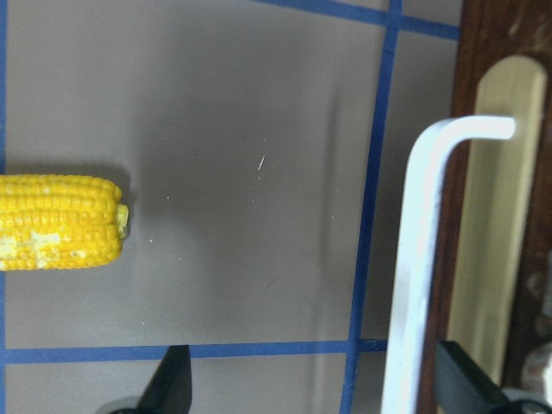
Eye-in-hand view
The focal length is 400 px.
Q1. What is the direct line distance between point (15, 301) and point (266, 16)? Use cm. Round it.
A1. 24 cm

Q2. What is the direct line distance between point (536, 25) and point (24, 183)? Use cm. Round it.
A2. 26 cm

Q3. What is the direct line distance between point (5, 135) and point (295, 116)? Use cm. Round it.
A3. 18 cm

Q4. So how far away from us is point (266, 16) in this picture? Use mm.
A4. 261 mm

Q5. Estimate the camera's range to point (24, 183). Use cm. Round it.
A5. 23 cm

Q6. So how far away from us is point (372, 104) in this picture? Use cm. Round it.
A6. 29 cm

